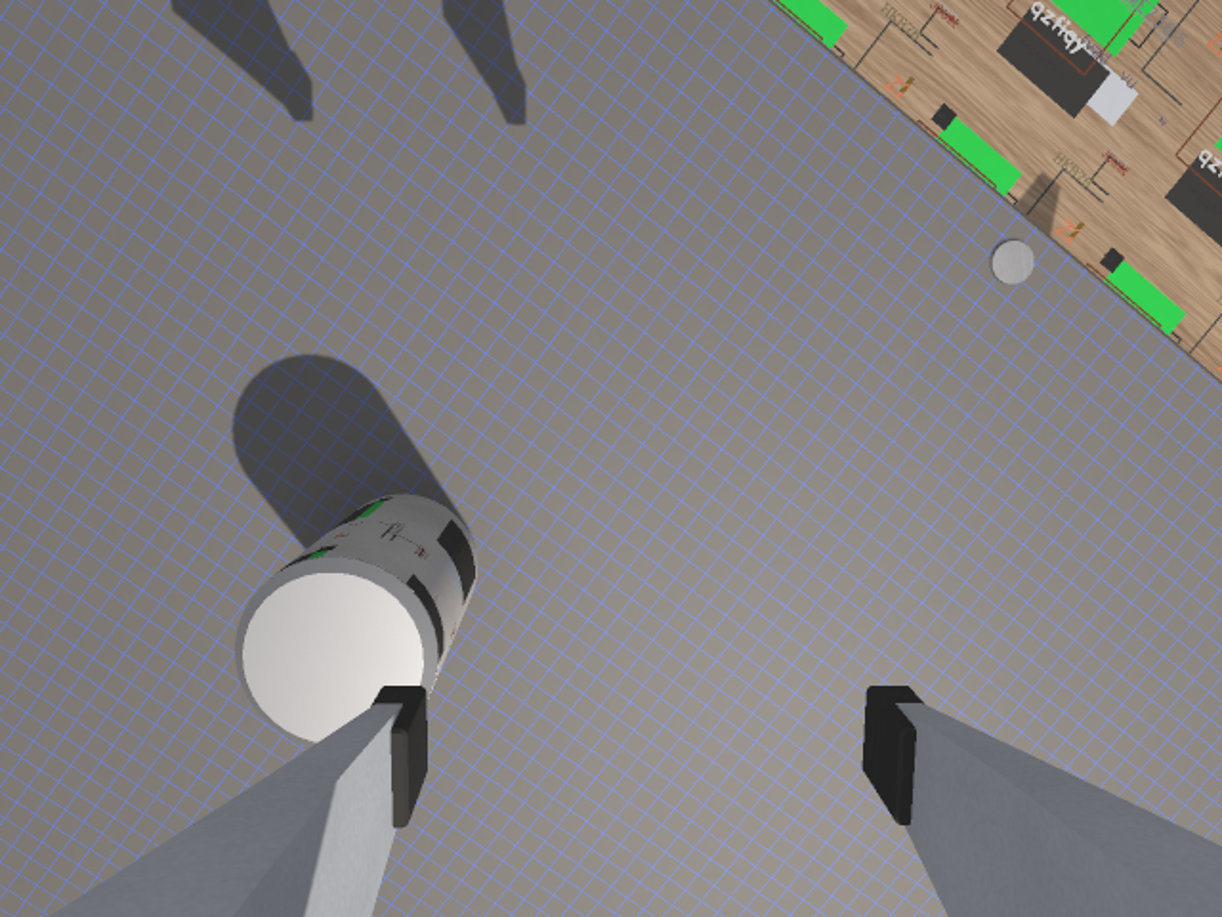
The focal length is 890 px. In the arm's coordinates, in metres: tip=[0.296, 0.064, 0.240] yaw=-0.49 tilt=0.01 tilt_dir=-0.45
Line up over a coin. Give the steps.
Coin: pixel (1012, 262)
Spot straight below the gripper: (604, 469)
Offset right in the image ≈ 0.181 m
Offset up in the image ≈ 0.094 m
Image right, in the arm's axes = (cos(yaw), sin(yaw)) = (cos(-0.49), sin(-0.49)) = (0.882, -0.471)
Image up, in the arm's axes = (-sin(yaw), cos(yaw)) = (0.471, 0.882)
Move = offset right * image right + offset up * image up = 0.181 * (0.882, -0.471) + 0.094 * (0.471, 0.882) = (0.204, -0.002) m
Goal = tip + move = (0.296, 0.064) + (0.204, -0.002) = (0.500, 0.062) m
Distance to move = sqrt(0.204^2 + (-0.002)^2) = 0.204 m
Lined up to begin with (within 0.02 m)? 0.204 >= 0.02, so no
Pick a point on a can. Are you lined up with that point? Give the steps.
Can: pixel (356, 616)
Spot straight below the gripper: (604, 469)
Offset right in the image ≈ -0.083 m
Offset up in the image ≈ -0.029 m
Image right, in the arm's axes = (cos(yaw), sin(yaw)) = (cos(-0.49), sin(-0.49)) = (0.882, -0.471)
Image up, in the arm's axes = (-sin(yaw), cos(yaw)) = (0.471, 0.882)
Move = offset right * image right + offset up * image up = -0.083 * (0.882, -0.471) + (-0.029) * (0.471, 0.882) = (-0.087, 0.014) m
Goal = tip + move = (0.296, 0.064) + (-0.087, 0.014) = (0.209, 0.078) m
Distance to move = sqrt((-0.087)^2 + 0.014^2) = 0.088 m
Lined up (within 0.02 m)? 0.088 >= 0.02, so no
